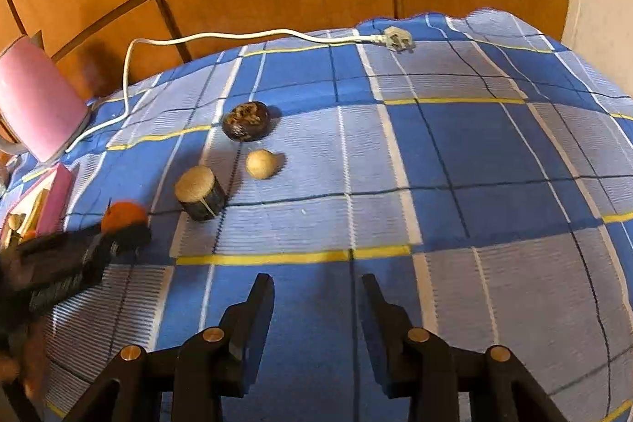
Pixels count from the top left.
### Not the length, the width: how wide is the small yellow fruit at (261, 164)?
Just about 2.5 cm.

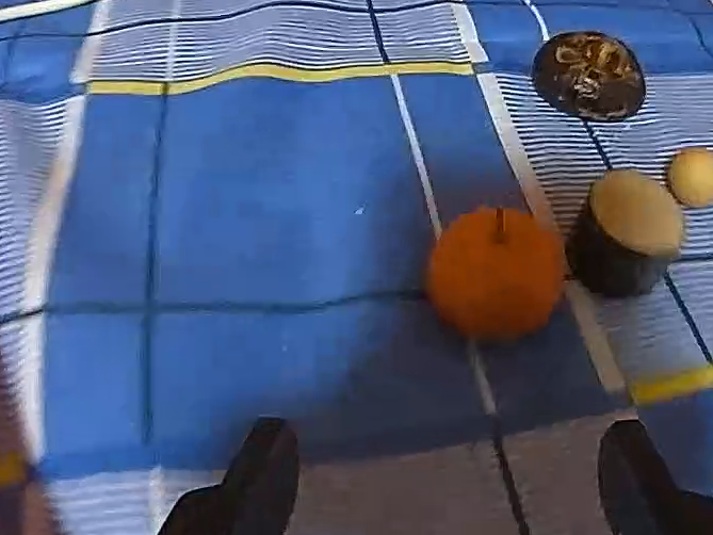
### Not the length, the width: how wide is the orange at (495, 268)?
Just about 3.8 cm.

